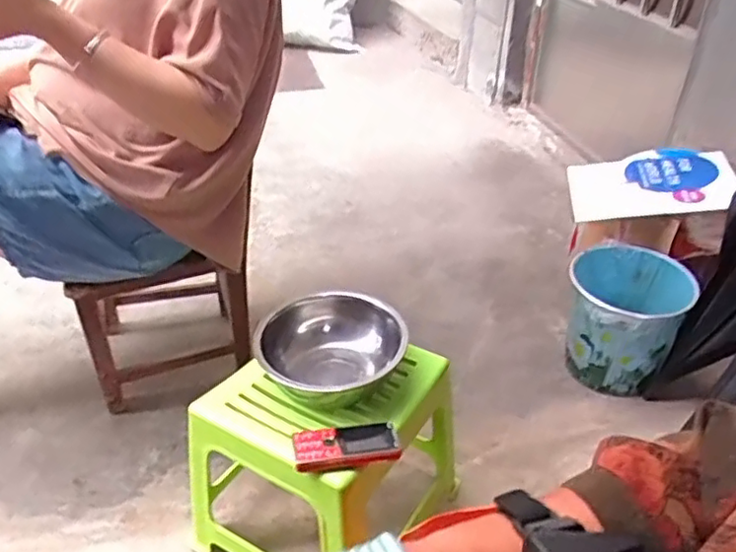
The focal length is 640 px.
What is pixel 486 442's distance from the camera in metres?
1.116

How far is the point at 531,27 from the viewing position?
1.819m

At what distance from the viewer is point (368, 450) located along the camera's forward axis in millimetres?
757

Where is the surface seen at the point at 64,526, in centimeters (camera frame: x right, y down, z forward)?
(-47.7, 39.5, 100.9)

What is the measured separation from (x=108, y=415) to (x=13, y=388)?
0.657ft

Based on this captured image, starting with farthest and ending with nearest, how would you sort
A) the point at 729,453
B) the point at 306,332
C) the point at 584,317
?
1. the point at 584,317
2. the point at 306,332
3. the point at 729,453

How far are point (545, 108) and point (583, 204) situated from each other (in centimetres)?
90.4

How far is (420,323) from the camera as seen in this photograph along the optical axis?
1481 mm

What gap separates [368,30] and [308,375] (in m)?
2.244

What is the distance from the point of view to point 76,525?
1.010 m

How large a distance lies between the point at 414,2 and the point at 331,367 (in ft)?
6.307

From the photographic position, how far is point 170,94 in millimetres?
801

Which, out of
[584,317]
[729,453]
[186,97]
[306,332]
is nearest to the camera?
[729,453]

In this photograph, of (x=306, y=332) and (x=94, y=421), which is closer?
(x=306, y=332)

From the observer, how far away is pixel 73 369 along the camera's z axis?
1265mm

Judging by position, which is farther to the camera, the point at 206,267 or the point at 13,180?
the point at 206,267

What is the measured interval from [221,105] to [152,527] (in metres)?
0.657

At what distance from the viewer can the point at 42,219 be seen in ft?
2.951

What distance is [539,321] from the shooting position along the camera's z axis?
4.379 ft

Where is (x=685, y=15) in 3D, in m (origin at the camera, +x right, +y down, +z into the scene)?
(0.599, -0.493, 1.212)

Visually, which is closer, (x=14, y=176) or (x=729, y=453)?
(x=729, y=453)

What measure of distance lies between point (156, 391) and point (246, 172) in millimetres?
496

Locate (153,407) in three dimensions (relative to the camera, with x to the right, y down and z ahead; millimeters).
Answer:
(-411, 252, 1229)
